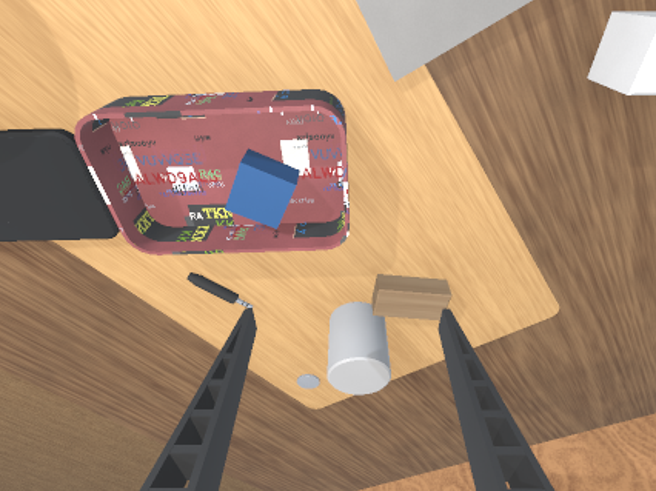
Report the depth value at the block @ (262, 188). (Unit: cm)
19.2
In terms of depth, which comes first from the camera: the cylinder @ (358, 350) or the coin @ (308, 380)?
cylinder
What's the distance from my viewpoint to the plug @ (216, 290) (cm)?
26.1
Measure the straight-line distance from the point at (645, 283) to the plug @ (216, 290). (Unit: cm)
31.9
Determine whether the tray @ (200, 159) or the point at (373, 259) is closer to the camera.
tray @ (200, 159)
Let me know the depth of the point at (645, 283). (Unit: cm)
25.4
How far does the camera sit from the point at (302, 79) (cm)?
17.6
